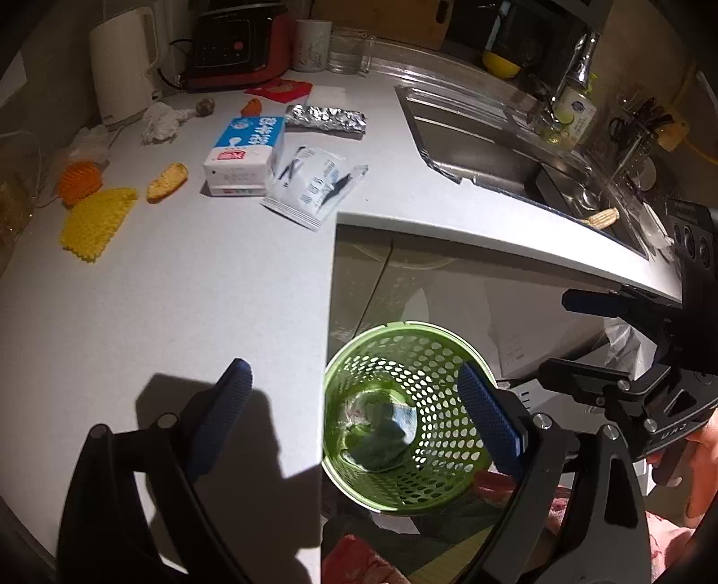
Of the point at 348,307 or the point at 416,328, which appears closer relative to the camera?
the point at 416,328

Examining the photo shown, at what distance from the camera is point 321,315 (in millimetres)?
199

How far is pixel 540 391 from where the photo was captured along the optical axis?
2.789 ft

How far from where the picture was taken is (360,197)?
268 millimetres

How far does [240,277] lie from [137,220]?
0.500ft

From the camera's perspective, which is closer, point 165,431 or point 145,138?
point 165,431

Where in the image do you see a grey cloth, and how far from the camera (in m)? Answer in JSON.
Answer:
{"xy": [377, 422], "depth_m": 0.538}

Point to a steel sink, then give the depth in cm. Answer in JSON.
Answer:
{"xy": [485, 148], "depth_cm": 62.4}

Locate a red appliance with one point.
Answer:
(238,45)

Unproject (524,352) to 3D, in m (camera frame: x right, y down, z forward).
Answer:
(0.508, 0.177, 0.695)

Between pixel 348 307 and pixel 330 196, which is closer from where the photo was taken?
pixel 330 196

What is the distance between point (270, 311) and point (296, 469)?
0.110m

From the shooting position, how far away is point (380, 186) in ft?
0.929

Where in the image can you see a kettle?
(124,59)

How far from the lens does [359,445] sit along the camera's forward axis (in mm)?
510

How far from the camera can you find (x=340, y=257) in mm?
331

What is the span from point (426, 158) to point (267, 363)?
1.043 feet

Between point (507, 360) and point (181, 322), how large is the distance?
2.821ft

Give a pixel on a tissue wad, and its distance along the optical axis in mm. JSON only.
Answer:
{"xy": [157, 124], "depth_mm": 275}

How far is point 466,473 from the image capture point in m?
0.306

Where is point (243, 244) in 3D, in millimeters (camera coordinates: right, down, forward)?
(-93, -41, 219)

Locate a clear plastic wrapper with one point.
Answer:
(314, 184)

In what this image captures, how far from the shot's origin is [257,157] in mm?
218
